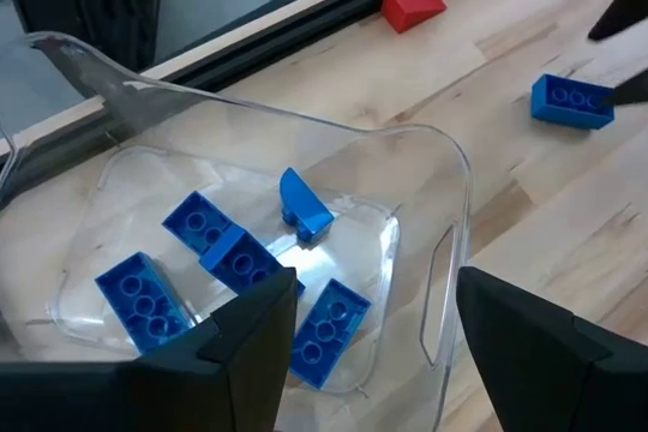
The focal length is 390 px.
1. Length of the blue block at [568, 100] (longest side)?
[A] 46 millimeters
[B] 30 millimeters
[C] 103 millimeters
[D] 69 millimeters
D
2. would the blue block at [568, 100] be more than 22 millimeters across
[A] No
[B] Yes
B
